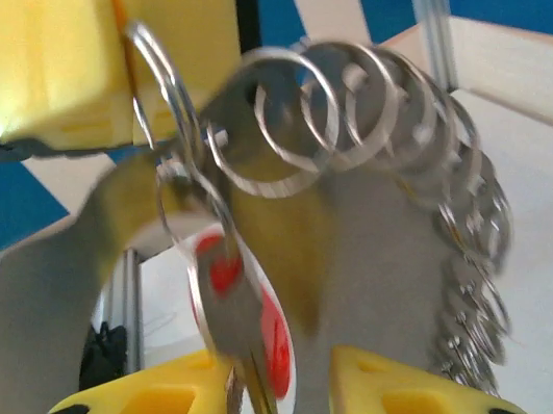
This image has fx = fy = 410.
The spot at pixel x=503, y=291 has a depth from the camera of 45.1 centimeters.
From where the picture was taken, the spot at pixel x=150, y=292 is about 70.3 centimeters away.
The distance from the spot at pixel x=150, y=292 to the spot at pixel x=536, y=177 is 62.2 centimeters.
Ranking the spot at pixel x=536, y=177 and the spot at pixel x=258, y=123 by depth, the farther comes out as the spot at pixel x=536, y=177.
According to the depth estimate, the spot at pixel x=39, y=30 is 6.2 centimeters from the camera.
